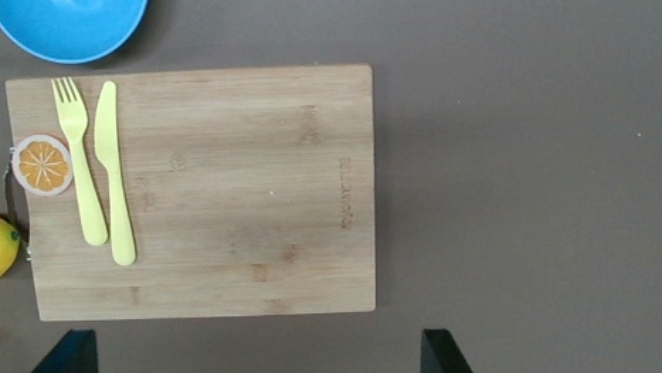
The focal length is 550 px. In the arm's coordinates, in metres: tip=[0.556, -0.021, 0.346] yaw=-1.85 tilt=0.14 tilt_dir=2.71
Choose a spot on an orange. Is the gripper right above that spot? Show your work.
Orange: at (43, 166)
Going straight down, the gripper lands at: (291, 119)
Offset right in the picture ≈ -0.227 m
Offset up in the picture ≈ -0.039 m
Picture right, in the arm's axes = (cos(yaw), sin(yaw)) = (cos(-1.85), sin(-1.85)) = (-0.276, -0.961)
Picture up, in the arm's axes = (-sin(yaw), cos(yaw)) = (0.961, -0.276)
Move = offset right × picture right + offset up × picture up = -0.227 × (-0.276, -0.961) + (-0.039) × (0.961, -0.276) = (0.025, 0.229) m
New position = tip + move = (0.556, -0.021) + (0.025, 0.229) = (0.581, 0.208) m
Distance to move = √(0.025² + 0.229²) = 0.230 m
Lined up (within 0.02 m)? 0.230 ≥ 0.02, so no
